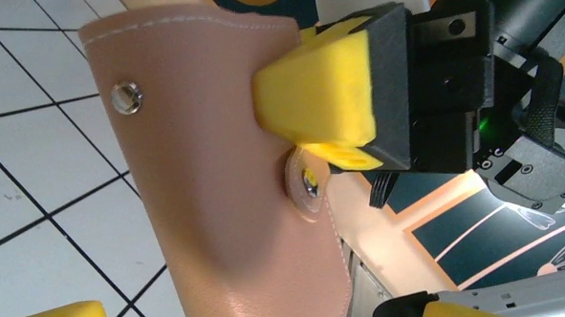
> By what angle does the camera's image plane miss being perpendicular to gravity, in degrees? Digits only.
69
